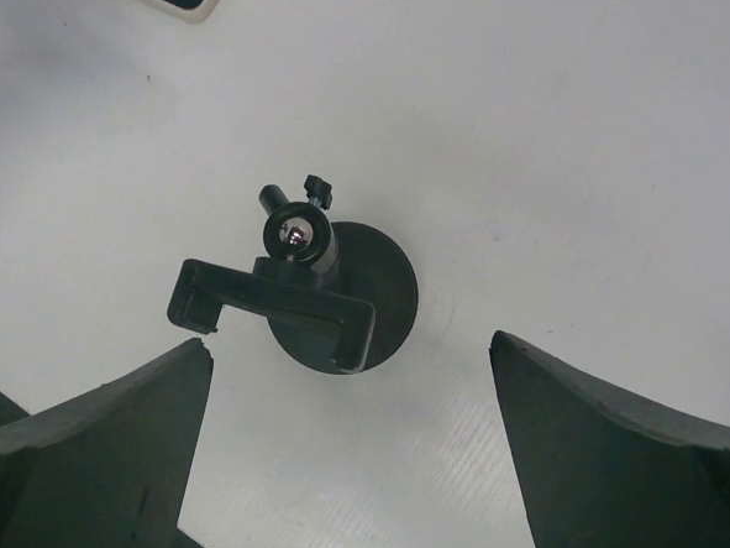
1. Answer this for the image: the surface at <306, 412> closer to the camera than the surface at <189, 291>? Answer yes or no.
No
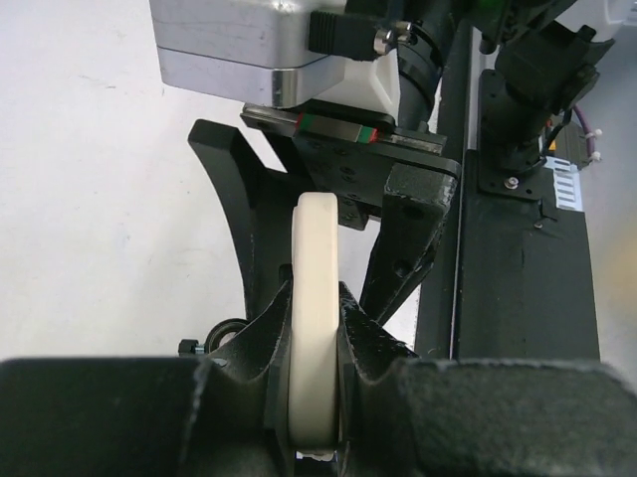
2. Answer this for the image: the surface at <377, 347> closer to the camera than the surface at <463, 333>? Answer yes or no.
Yes
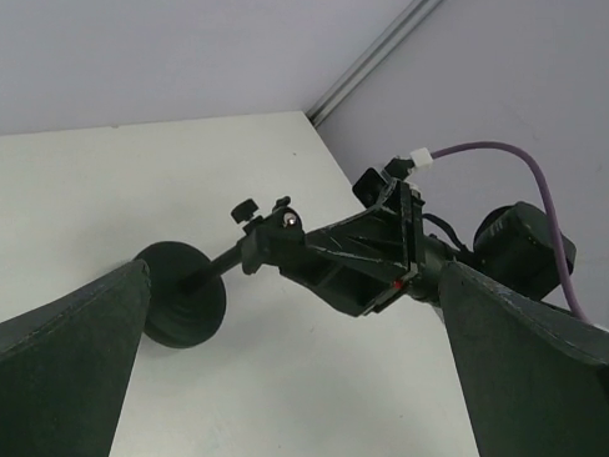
3. Answer this for the image: the surface at <438, 361> closer to the camera than the surface at <160, 104>? Answer yes or no.
No
